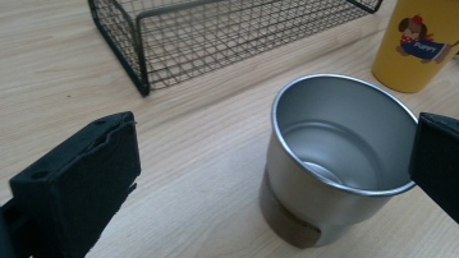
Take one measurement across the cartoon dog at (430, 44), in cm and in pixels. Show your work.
Physical span ~ 4.8 cm
Edges: (399, 30), (448, 53)
Span in the image = sqrt((448 - 399)**2 + (53 - 30)**2) = 54 px
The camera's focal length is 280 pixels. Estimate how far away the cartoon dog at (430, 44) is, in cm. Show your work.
Distance from the camera = focal length * physical span / span in the image = 280 * 4.8 / 54 = 24.9 cm
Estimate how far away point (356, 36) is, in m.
0.372
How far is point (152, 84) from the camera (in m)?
0.266
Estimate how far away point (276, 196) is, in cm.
15.4
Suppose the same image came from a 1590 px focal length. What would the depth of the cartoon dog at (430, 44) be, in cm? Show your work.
Distance from the camera = focal length * physical span / span in the image = 1590 * 4.8 / 54 = 141.3 cm
